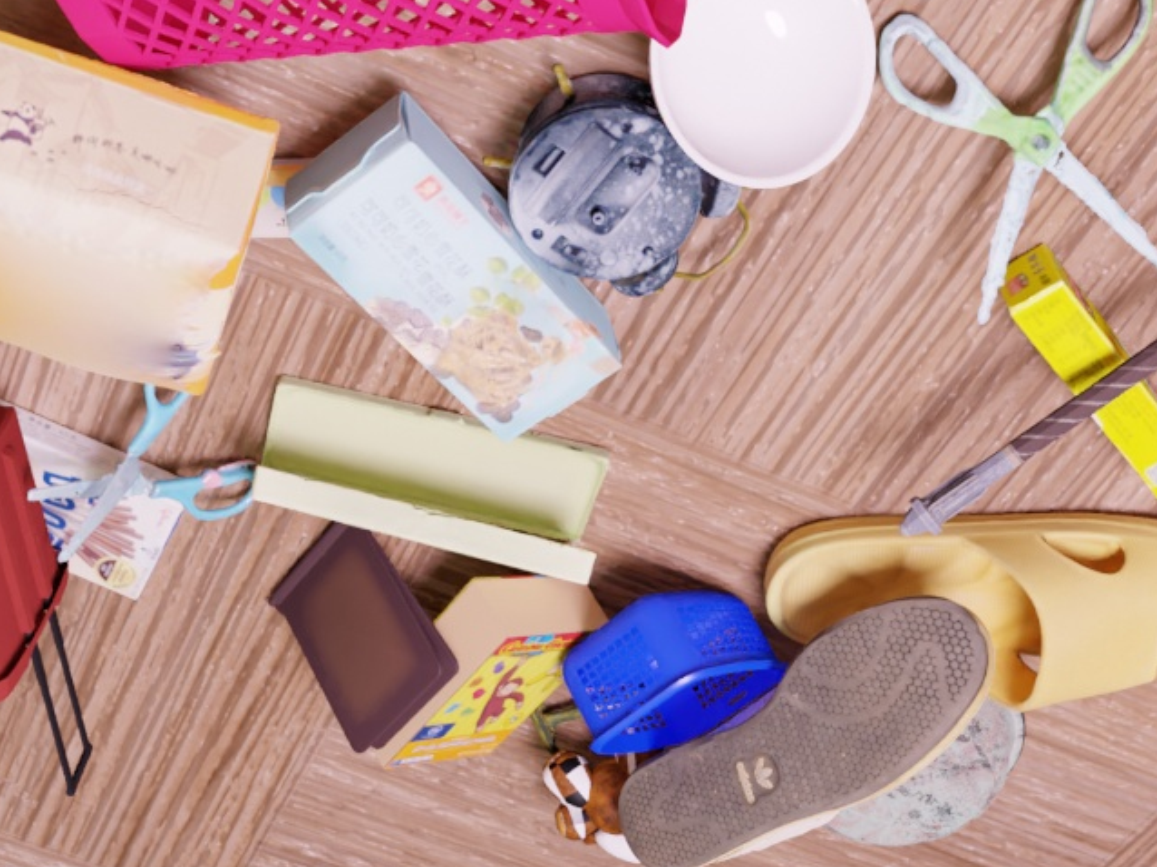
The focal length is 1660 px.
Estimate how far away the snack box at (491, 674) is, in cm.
95.3
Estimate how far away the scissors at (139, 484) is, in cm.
88.7
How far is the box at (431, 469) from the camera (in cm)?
90.3
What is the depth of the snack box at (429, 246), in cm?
80.0
